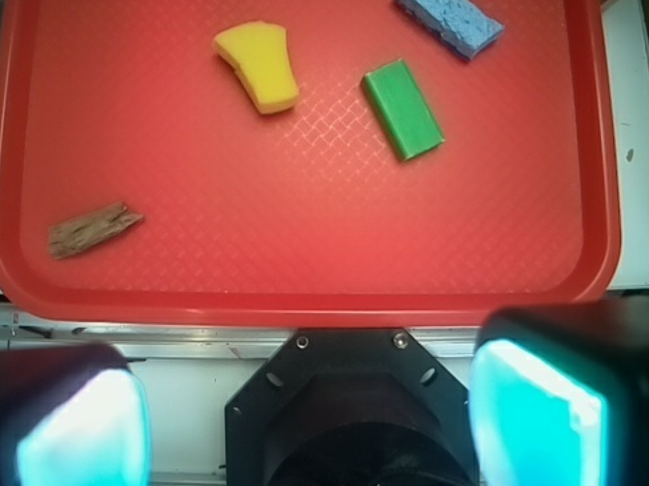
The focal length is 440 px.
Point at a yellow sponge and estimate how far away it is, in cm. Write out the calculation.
Pixel: (260, 64)
Edge pixels: (245, 23), (268, 115)
Apparent span = sqrt((268 - 245)^2 + (115 - 23)^2) = 95 px
Physical span ≈ 6.3 cm
Depth = focal length * physical span / apparent span = 440 * 6.3 / 95 = 29.2 cm
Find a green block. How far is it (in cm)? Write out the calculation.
Pixel: (400, 109)
Edge pixels: (380, 67), (423, 152)
Apparent span = sqrt((423 - 380)^2 + (152 - 67)^2) = 95 px
Physical span ≈ 6.5 cm
Depth = focal length * physical span / apparent span = 440 * 6.5 / 95 = 30.1 cm
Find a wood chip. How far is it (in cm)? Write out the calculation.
Pixel: (93, 231)
Edge pixels: (48, 247), (136, 212)
Apparent span = sqrt((136 - 48)^2 + (247 - 212)^2) = 95 px
Physical span ≈ 6.3 cm
Depth = focal length * physical span / apparent span = 440 * 6.3 / 95 = 29.2 cm
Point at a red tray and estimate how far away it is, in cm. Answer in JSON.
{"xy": [308, 281], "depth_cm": 29.3}
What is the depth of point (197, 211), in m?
0.294
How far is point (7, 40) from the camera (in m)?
0.286
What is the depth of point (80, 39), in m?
0.299
